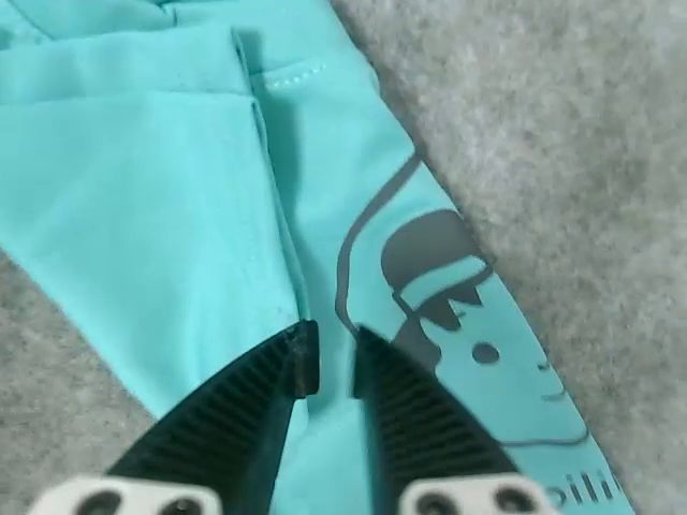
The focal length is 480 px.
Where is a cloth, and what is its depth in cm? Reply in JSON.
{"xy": [177, 182], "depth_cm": 14.6}
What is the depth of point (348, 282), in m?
0.161
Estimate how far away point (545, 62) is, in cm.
15.4
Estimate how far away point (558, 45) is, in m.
0.152
